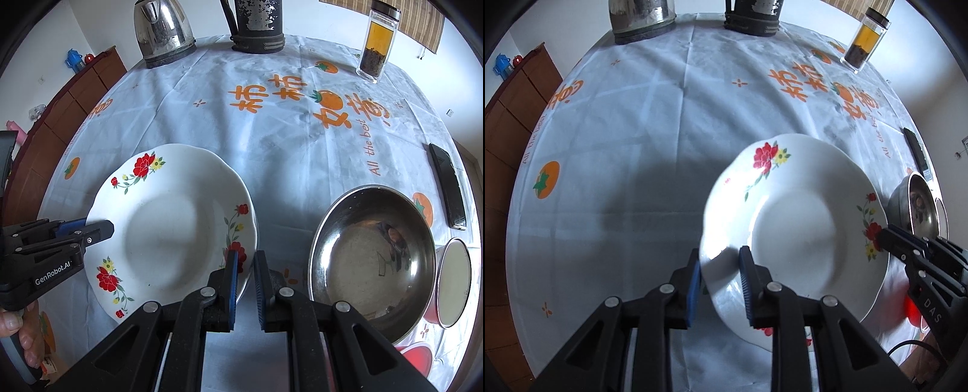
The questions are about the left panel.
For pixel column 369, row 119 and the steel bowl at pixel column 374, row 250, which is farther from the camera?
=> pixel column 369, row 119
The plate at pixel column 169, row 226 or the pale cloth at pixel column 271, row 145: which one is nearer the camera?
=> the plate
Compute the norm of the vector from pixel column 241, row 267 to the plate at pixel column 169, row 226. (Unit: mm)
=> around 87 mm
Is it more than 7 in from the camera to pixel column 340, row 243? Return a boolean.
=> false
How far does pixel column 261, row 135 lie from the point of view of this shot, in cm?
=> around 22.2 cm
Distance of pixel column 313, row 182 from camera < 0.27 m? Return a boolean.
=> true
